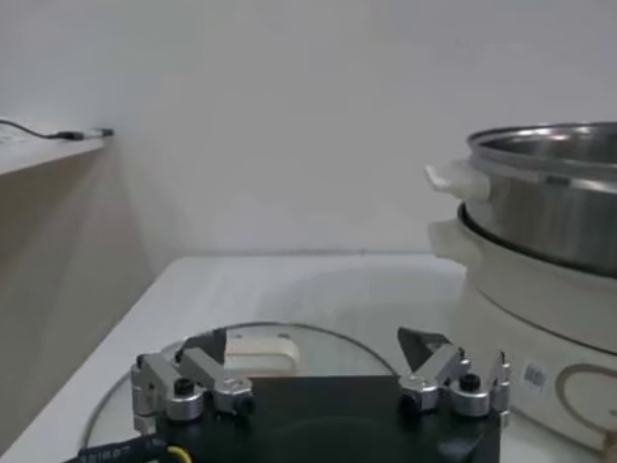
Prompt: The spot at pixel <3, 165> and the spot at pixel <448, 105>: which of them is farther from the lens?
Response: spot at pixel <448, 105>

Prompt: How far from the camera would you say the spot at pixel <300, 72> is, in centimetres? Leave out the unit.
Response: 64.9

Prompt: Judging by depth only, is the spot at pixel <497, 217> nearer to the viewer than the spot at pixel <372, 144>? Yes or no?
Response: yes

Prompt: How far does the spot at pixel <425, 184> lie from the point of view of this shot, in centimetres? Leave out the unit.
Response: 69.2

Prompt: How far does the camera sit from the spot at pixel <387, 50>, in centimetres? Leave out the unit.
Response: 63.3

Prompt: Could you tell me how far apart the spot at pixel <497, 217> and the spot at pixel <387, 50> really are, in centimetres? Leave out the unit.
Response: 38.3

